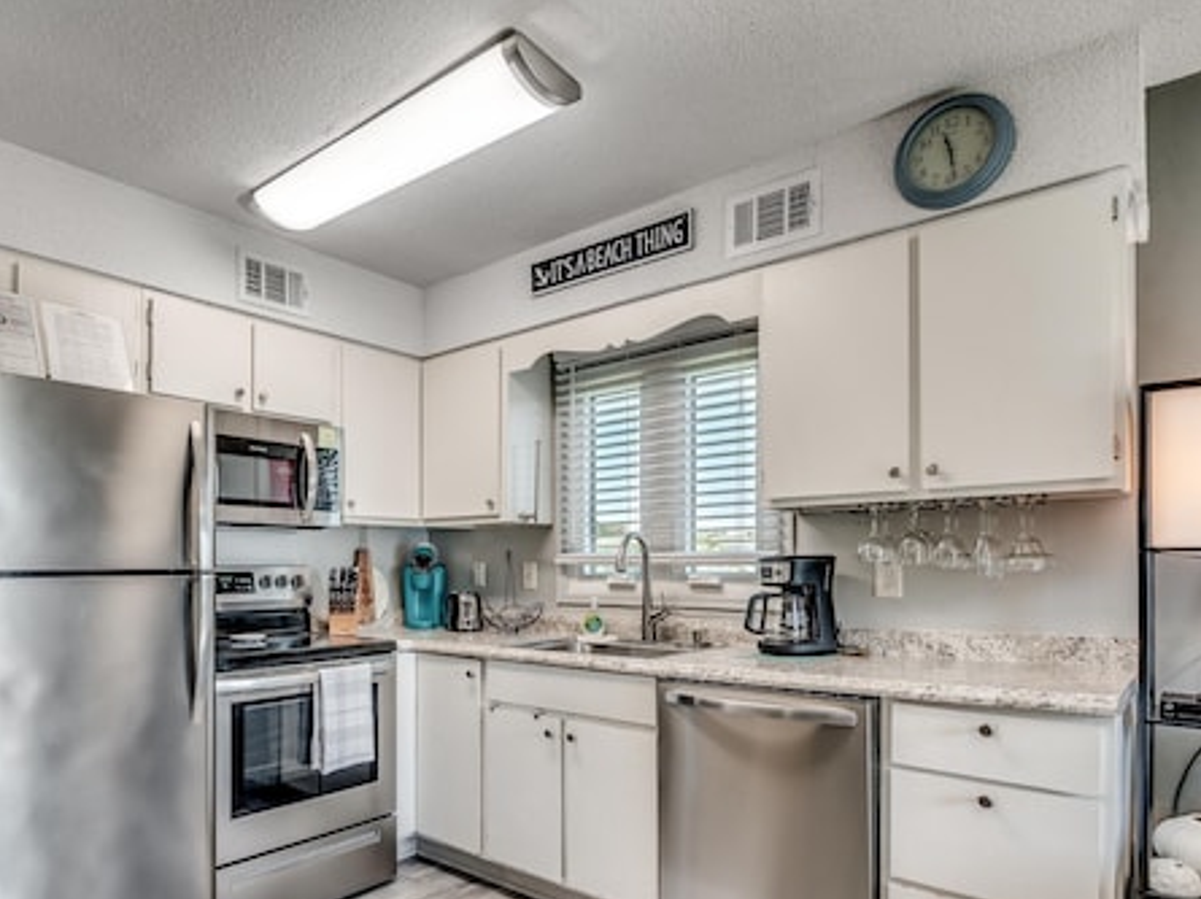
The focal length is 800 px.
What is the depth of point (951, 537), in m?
2.492
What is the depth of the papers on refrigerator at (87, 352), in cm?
247.9
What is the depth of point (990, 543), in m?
2.455
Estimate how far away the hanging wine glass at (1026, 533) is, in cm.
235.7
